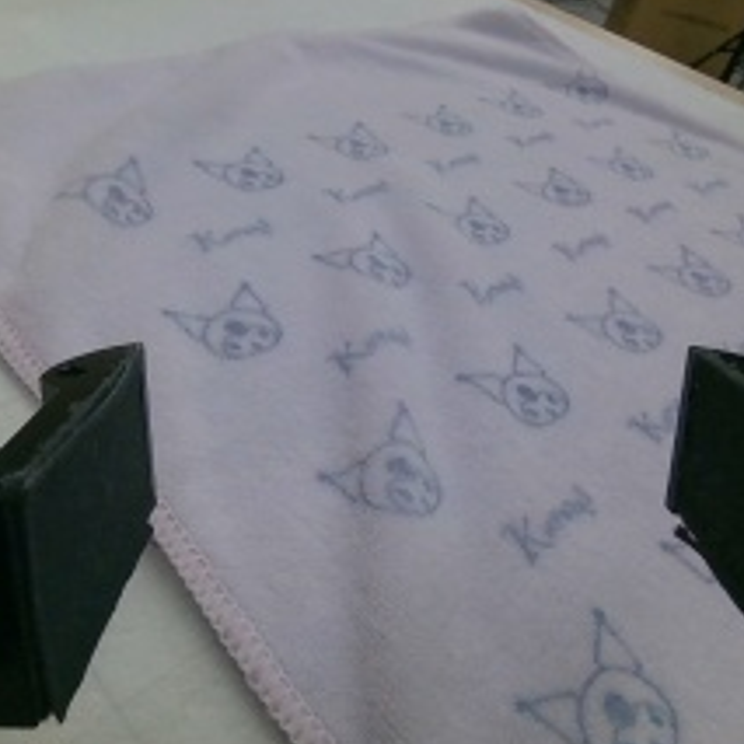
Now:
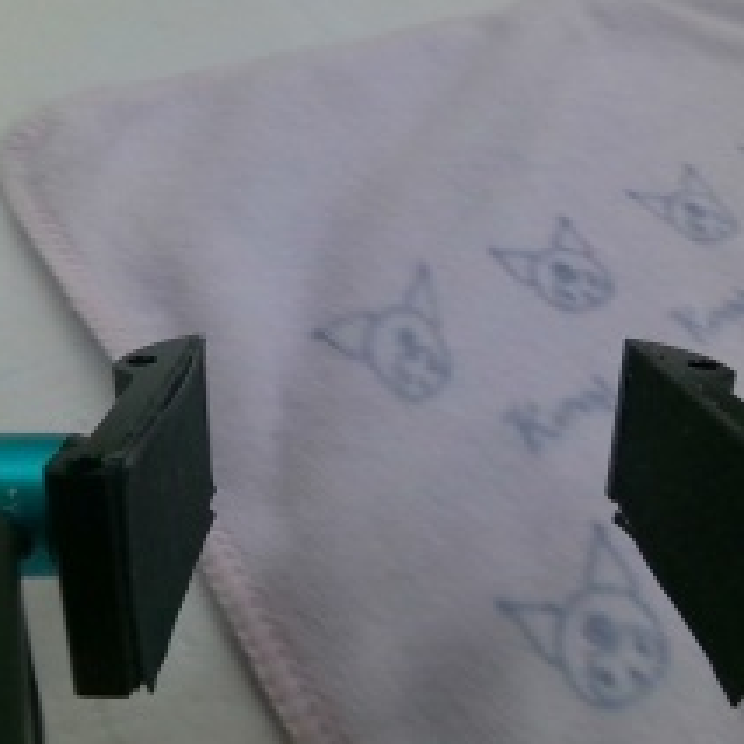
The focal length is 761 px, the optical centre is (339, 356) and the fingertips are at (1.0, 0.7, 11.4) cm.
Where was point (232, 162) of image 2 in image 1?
[11, 121]
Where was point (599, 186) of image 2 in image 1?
[286, 133]
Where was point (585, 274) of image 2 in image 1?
[265, 174]
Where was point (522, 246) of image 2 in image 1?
[219, 159]
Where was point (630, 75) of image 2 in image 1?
[323, 77]
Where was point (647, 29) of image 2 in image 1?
[342, 53]
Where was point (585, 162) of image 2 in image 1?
[278, 120]
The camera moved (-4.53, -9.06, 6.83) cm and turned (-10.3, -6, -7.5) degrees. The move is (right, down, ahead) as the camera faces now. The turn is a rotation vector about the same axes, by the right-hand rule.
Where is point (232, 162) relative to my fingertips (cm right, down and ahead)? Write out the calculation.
In image 1: (11, 121)
Lens distortion: small
Without the rotation = (11, 121) rotated by (10.3, 6, 7.5) degrees = (123, -65)
Shift in y = -65 − 162 = -227 px
Pixels from centre = -65 − 356 = -421 px
Depth = (focal length × move down − pixels from centre × move ahead) / shift = (761 × (-9.06) − (-421) × 6.83) / (-227) = (-6894.66 − (-2875.43)) / (-227) = -4019.23 / (-227) = 17.7 cm
Right of the camera = (x − centre x) × depth / focal length = (232 − 339) × 17.7 / 761 = -2.5 cm
Down from the camera = (y − centre y) × depth / focal length = (162 − 356) × 17.7 / 761 = -4.5 cm
From the fingertips = (right, down, depth) − fingertips = (-2.5, -4.5, 17.7) − (1.0, 0.7, 11.4) = (-3.5, -5.2, 6.3) cm
Between the fingers? no
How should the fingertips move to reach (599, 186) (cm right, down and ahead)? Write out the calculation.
In image 1: (286, 133)
Lens distortion: small
Without the rotation = (286, 133) rotated by (10.3, 6, 7.5) degrees = (406, -26)
Shift in y = -26 − 186 = -212 px
Pixels from centre = -26 − 356 = -382 px
Depth = (focal length × move down − pixels from centre × move ahead) / shift = (761 × (-9.06) − (-382) × 6.83) / (-212) = (-6894.66 − (-2609.06)) / (-212) = -4285.6 / (-212) = 20.2 cm
Right of the camera = (x − centre x) × depth / focal length = (599 − 339) × 20.2 / 761 = 6.9 cm
Down from the camera = (y − centre y) × depth / focal length = (186 − 356) × 20.2 / 761 = -4.5 cm
From the fingertips = (right, down, depth) − fingertips = (6.9, -4.5, 20.2) − (1.0, 0.7, 11.4) = (5.9, -5.2, 8.8) cm
Between the fingers? no
